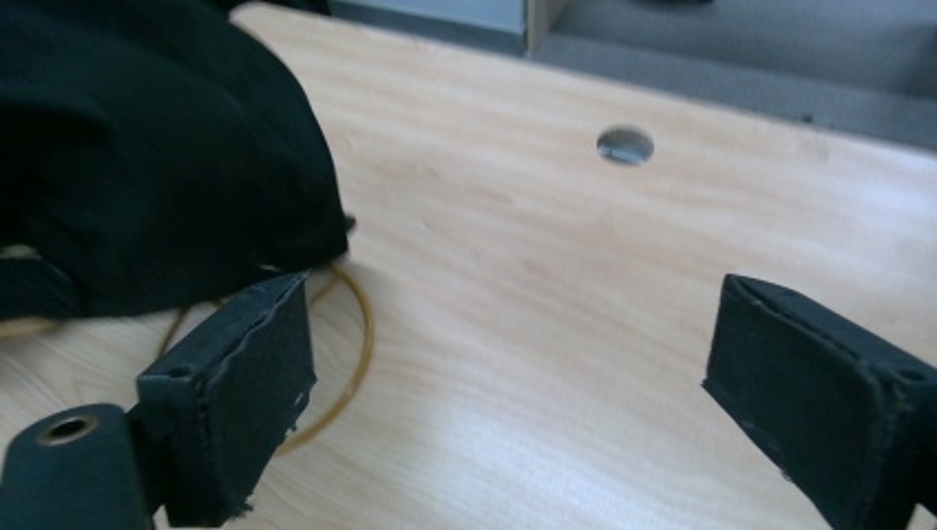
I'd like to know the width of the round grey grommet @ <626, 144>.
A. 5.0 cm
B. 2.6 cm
A
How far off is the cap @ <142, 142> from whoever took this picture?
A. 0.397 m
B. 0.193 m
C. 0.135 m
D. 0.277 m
C
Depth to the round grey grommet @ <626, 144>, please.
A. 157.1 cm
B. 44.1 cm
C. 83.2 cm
B
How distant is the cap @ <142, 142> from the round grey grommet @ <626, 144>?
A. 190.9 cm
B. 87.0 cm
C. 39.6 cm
C
